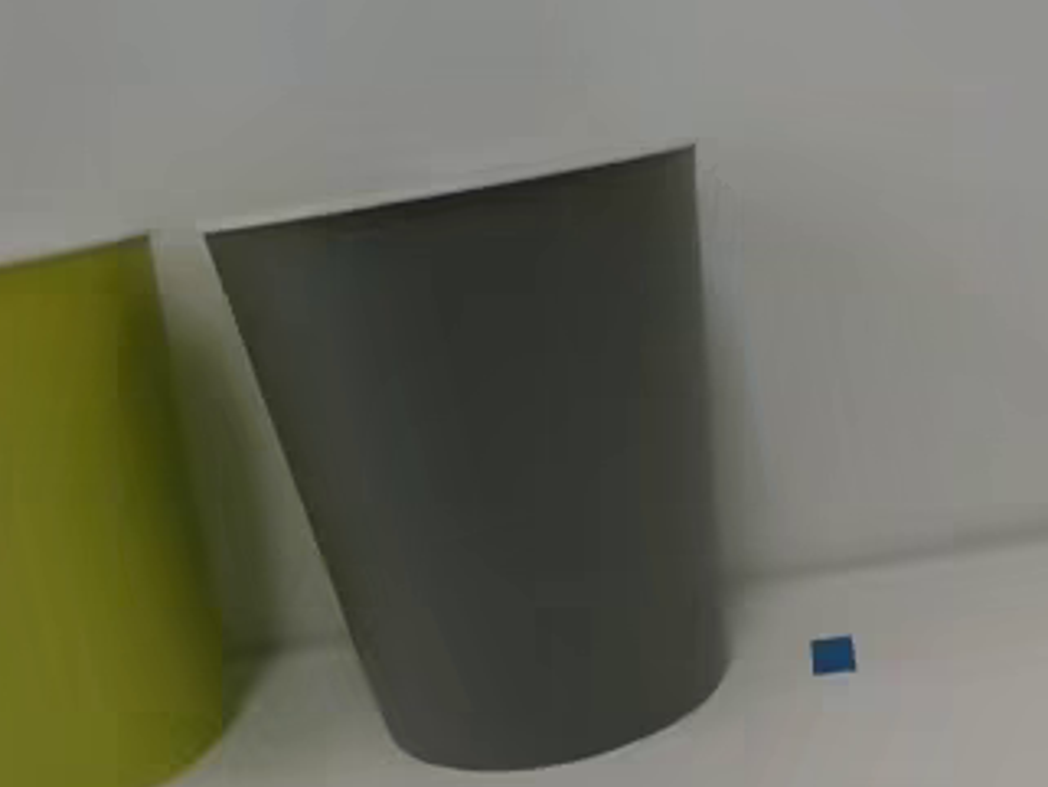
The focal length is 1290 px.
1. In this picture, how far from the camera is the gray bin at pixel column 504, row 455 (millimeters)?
468 mm
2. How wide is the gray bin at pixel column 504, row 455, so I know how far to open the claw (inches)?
6.3 in
